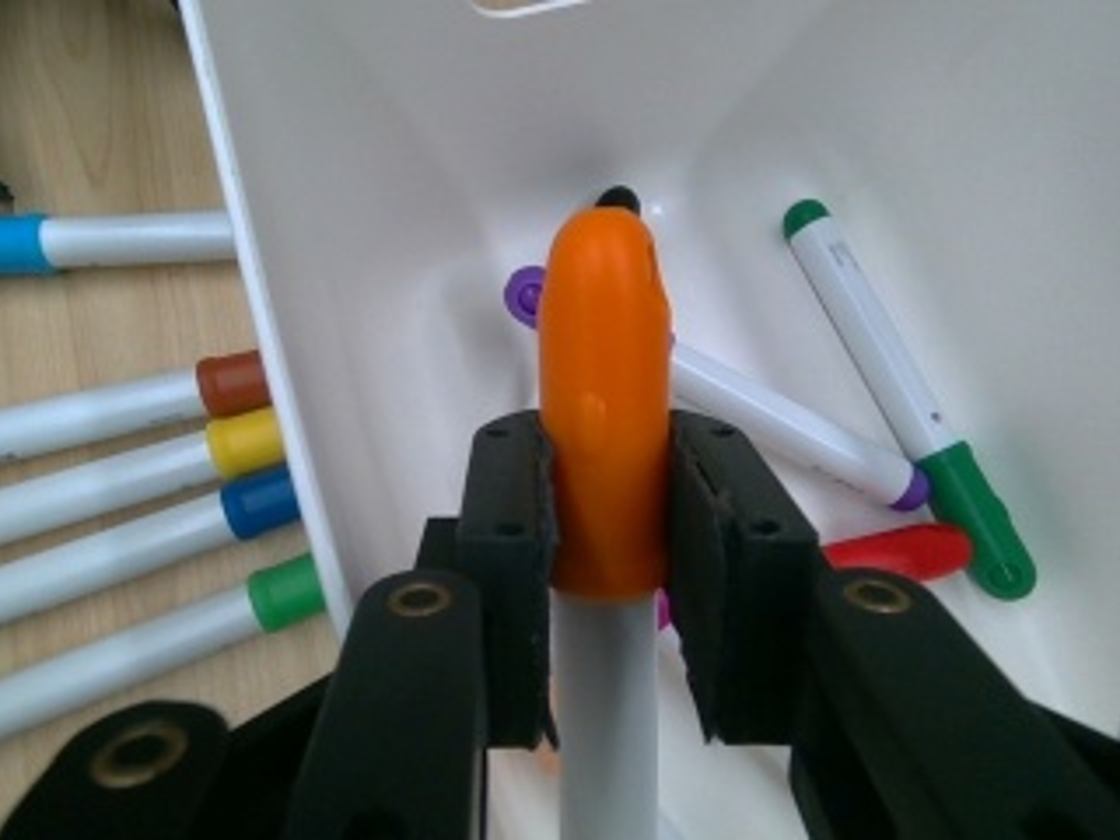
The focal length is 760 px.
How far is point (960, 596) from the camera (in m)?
0.227
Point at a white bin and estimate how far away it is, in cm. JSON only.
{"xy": [1034, 145], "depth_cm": 18.4}
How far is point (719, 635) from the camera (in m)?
0.077
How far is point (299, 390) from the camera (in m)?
0.083
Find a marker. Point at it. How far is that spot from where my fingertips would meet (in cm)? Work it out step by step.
Where the fingertips would meet: pixel (601, 464), depth ≈ 11.2 cm
Marker: pixel (967, 505), depth ≈ 21.8 cm
Ahead = object depth - fingertip depth = 21.8 - 11.2 = 10.6 cm
Right of the fingertips ≈ 11.4 cm
Down from the fingertips ≈ 1.8 cm
Total distance = √(ahead² + right² + down²) = √(10.6² + 11.4² + 1.8²) = 15.7 cm
